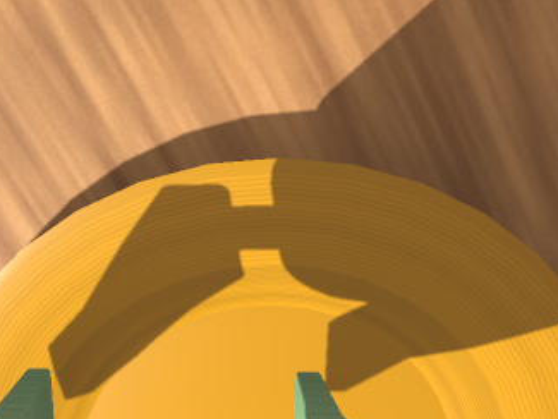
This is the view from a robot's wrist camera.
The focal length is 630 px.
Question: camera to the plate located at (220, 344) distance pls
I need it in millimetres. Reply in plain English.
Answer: Somewhere near 168 mm.

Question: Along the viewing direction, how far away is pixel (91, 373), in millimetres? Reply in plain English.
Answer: 164 mm, roughly.

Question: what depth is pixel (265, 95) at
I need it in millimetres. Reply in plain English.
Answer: Roughly 157 mm from the viewpoint.

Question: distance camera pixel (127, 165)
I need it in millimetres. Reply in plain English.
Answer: It's roughly 158 mm from the lens.

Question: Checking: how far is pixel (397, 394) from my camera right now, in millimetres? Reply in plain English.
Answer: About 177 mm from the camera.

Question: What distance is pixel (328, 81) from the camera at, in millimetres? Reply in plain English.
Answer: That's 158 mm.

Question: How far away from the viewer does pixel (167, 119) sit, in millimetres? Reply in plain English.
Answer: Estimated at 156 mm.

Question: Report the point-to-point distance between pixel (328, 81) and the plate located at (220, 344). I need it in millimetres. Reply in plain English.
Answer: Estimated: 73 mm.

